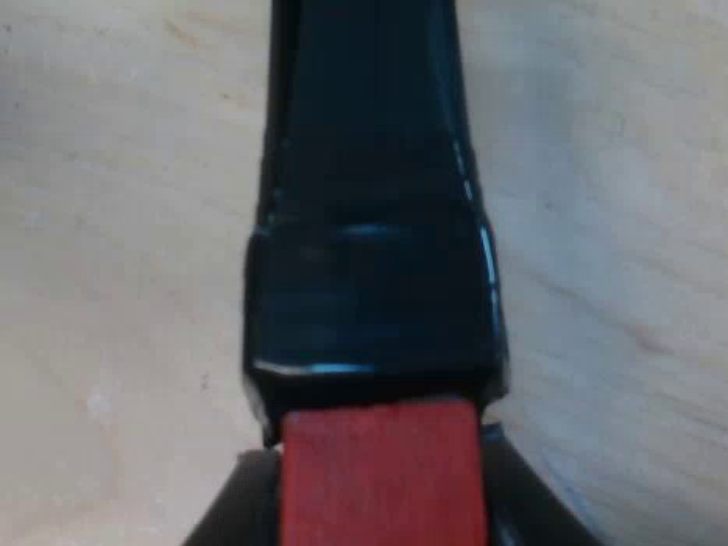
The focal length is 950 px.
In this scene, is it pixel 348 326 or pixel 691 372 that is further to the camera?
pixel 691 372

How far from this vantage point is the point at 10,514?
0.165 metres

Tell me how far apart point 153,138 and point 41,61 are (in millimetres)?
31

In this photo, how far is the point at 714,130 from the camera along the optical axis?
0.189 m

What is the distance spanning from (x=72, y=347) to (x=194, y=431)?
29mm

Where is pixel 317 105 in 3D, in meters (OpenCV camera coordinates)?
(-0.005, -0.018, 0.100)

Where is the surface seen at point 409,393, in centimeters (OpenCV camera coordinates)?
(0.4, 1.2, 9.1)

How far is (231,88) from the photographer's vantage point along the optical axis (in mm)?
197

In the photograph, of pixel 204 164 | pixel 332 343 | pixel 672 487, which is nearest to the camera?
pixel 332 343

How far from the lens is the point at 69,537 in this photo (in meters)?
0.163

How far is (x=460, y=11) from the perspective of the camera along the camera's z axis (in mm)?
202

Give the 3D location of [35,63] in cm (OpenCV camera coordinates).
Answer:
(-6.9, -4.4, 20.2)

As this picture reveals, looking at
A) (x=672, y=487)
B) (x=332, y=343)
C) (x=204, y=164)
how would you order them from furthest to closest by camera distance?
(x=204, y=164), (x=672, y=487), (x=332, y=343)

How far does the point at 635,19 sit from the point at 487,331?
0.131m

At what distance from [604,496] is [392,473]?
0.085 meters

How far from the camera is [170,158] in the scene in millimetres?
192

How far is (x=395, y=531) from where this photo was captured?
0.088m

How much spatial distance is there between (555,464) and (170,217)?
8.6 cm

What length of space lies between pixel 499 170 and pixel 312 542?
11.3 cm

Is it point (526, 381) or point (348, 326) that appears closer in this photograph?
point (348, 326)

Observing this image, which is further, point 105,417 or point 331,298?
point 105,417

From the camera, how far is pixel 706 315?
0.174m

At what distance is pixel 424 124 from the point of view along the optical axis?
0.324 feet
